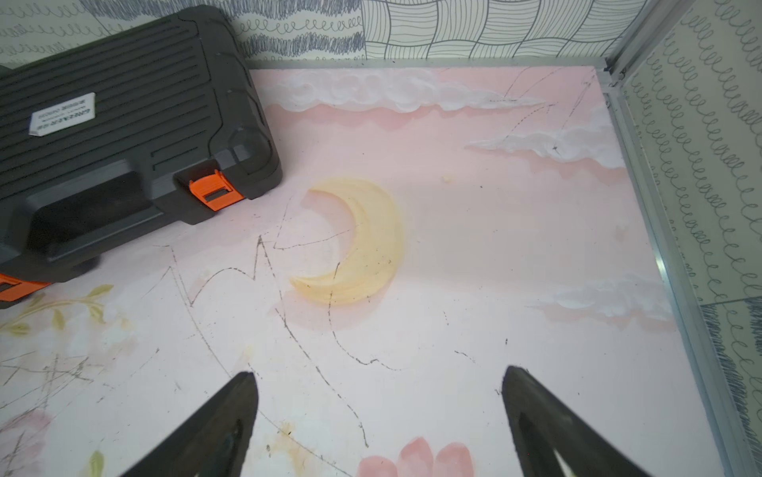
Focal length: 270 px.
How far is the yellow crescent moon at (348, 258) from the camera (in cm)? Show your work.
Actual size ≈ 14.7 cm
Endpoints: (339, 304), (365, 180)
Apparent size = √((365 - 339)² + (304 - 180)²) = 127 px
Distance from the camera = focal length · actual size / apparent size = 270 · 14.7 / 127 = 31.3 cm
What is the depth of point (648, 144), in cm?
38.2
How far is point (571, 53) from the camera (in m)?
0.418
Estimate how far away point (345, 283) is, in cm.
29.8
